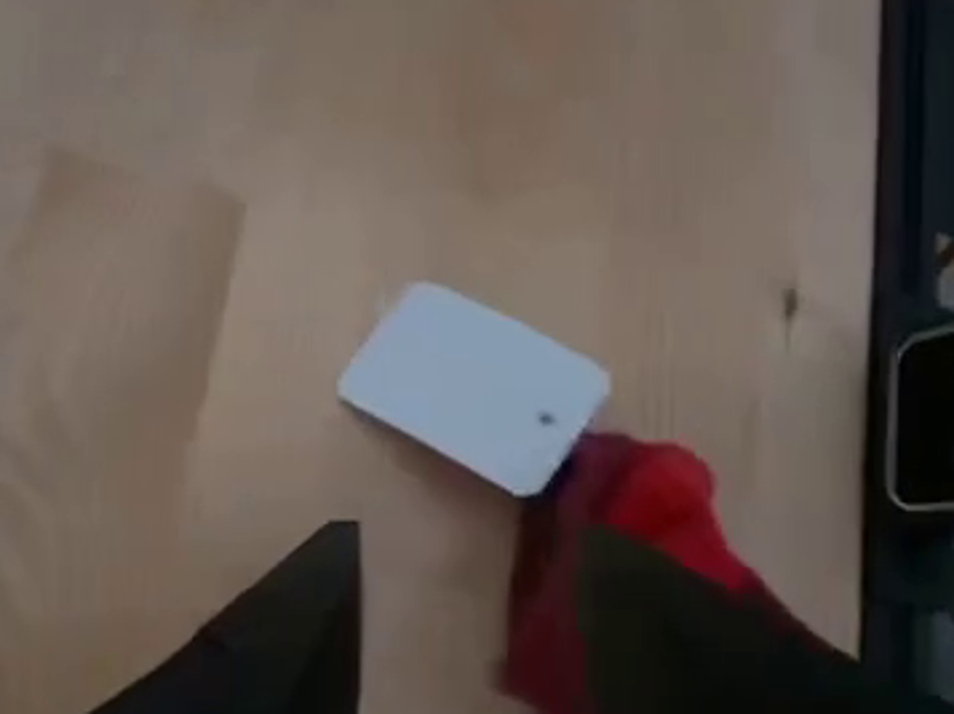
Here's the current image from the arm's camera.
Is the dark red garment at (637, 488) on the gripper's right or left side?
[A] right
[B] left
[A]
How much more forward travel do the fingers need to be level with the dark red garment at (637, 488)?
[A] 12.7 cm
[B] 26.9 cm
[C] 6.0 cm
[C]
